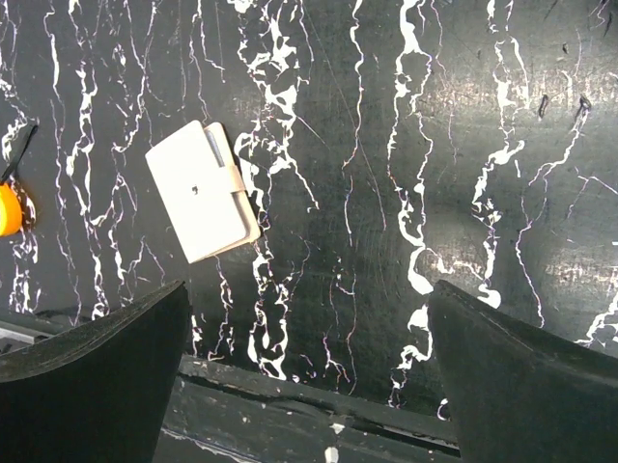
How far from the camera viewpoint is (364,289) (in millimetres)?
326

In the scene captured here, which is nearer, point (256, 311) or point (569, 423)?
point (569, 423)

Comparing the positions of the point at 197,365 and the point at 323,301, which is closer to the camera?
the point at 323,301

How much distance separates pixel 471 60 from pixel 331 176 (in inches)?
4.84

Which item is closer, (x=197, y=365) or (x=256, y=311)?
(x=256, y=311)

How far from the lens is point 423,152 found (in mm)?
291

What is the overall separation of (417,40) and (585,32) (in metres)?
0.097

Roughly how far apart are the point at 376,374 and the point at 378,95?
0.707ft

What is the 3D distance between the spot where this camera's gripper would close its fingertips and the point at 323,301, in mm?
198

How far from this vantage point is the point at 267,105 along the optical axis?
13.13 inches

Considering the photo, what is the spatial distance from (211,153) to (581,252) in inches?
10.78

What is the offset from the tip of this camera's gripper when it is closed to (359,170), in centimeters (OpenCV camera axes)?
(3.8, -6.6, 16.2)

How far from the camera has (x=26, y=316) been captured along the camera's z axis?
1.716 ft

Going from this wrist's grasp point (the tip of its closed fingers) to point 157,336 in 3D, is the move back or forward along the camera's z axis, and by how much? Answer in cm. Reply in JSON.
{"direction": "back", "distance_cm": 3.1}

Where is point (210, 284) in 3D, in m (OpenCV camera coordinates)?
(-0.091, 0.049, 0.389)

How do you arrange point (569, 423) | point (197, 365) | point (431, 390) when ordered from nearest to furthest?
point (569, 423)
point (431, 390)
point (197, 365)

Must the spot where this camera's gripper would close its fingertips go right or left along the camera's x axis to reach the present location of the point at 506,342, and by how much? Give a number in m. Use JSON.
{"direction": "right", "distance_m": 0.043}

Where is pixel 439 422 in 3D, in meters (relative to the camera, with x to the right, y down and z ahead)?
(0.102, 0.148, 0.320)

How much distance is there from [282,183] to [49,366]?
27.4cm

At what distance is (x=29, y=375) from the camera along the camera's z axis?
0.067 m

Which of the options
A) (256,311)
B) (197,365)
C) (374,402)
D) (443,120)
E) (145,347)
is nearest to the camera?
(145,347)

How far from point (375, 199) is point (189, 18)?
217mm

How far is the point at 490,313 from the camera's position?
110 mm

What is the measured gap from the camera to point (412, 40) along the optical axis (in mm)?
281

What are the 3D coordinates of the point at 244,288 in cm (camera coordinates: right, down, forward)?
(-5.7, 5.1, 37.4)

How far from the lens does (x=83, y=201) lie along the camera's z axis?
1.446 ft

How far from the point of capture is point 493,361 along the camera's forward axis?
3.71 inches
